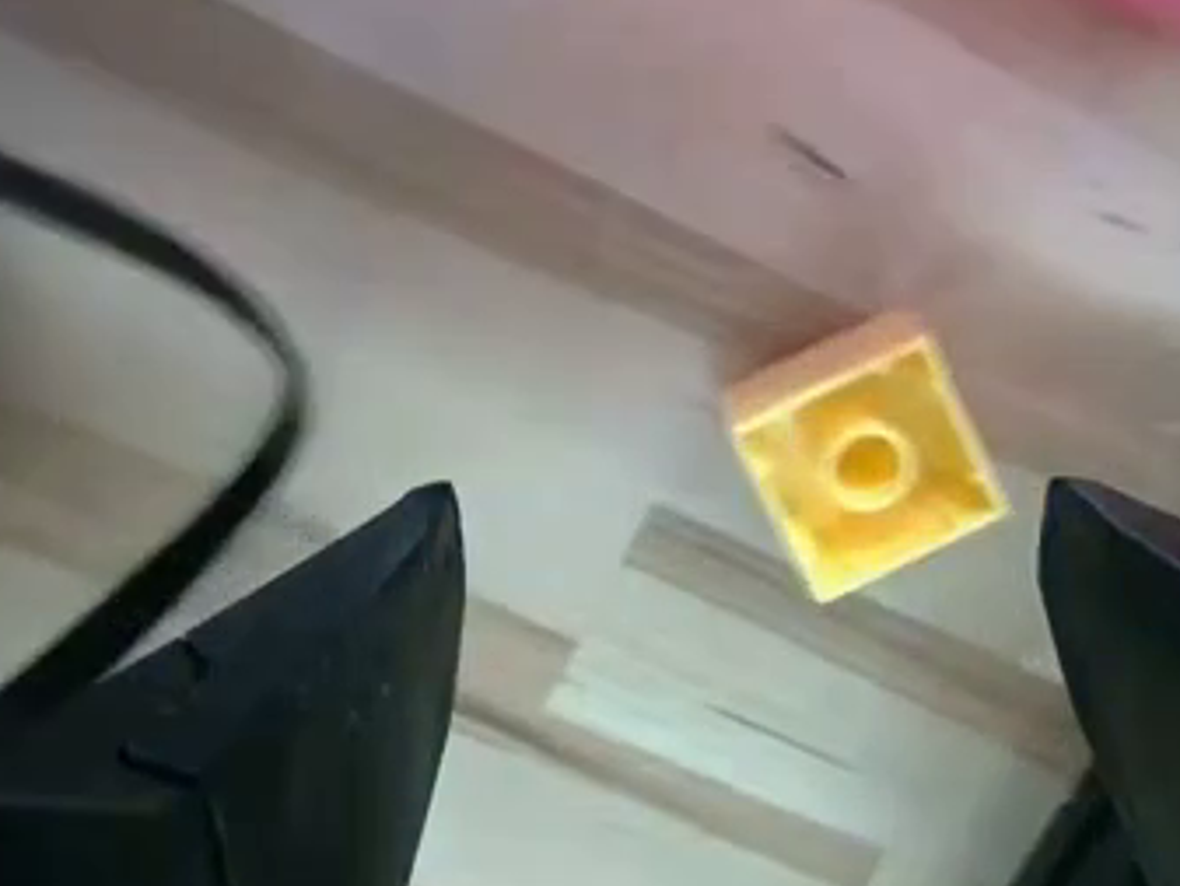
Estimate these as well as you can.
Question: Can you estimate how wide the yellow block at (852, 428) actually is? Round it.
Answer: 3 cm.

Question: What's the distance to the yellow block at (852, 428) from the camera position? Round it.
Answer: 17 cm.

